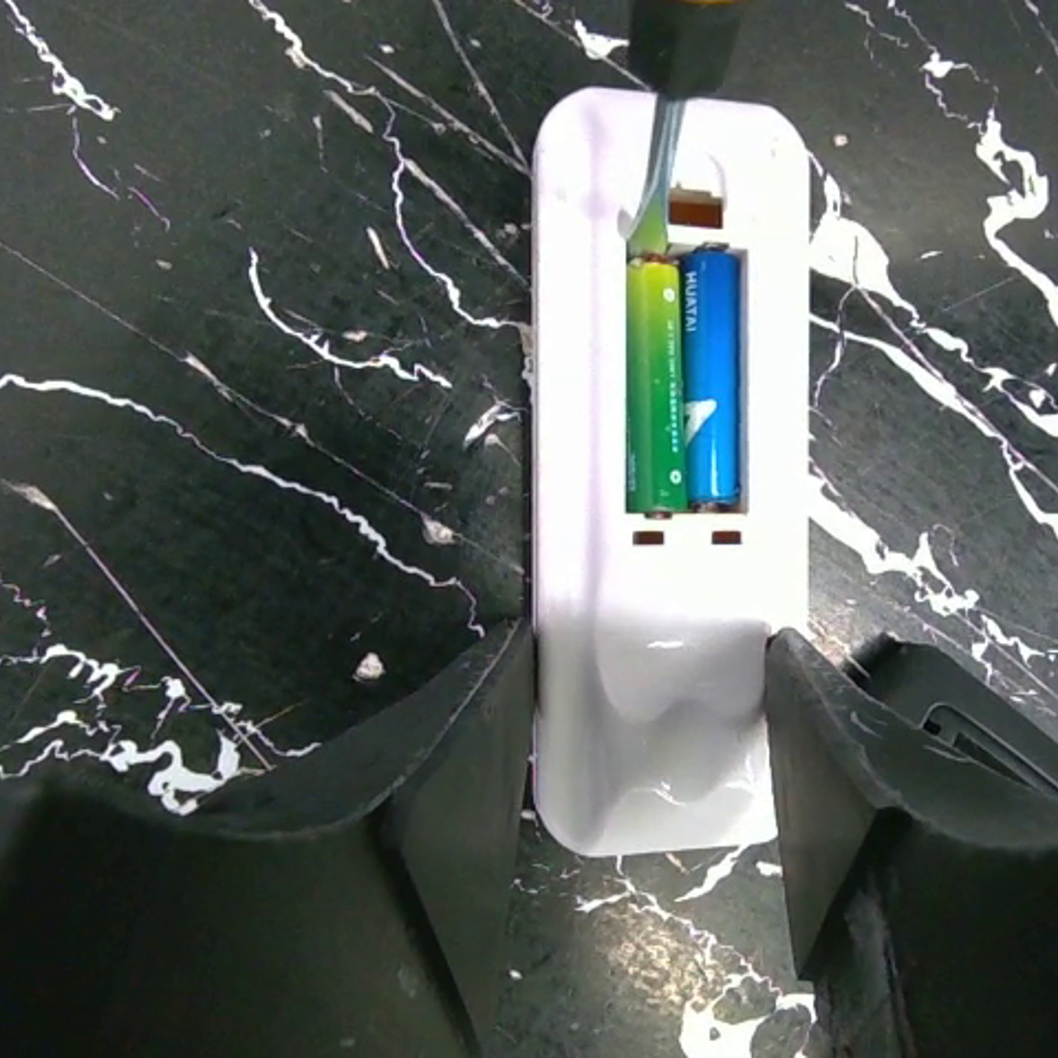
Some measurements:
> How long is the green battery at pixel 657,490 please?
That's around 43 millimeters.
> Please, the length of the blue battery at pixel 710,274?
My estimate is 44 millimeters.
